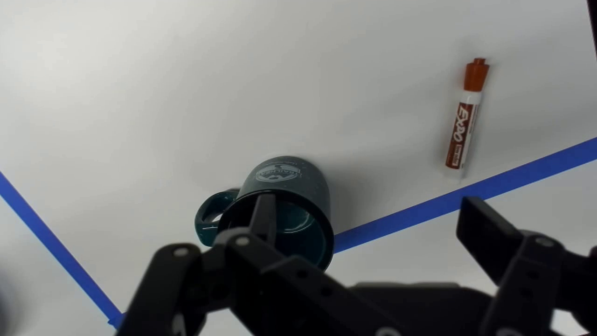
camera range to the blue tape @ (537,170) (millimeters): 354
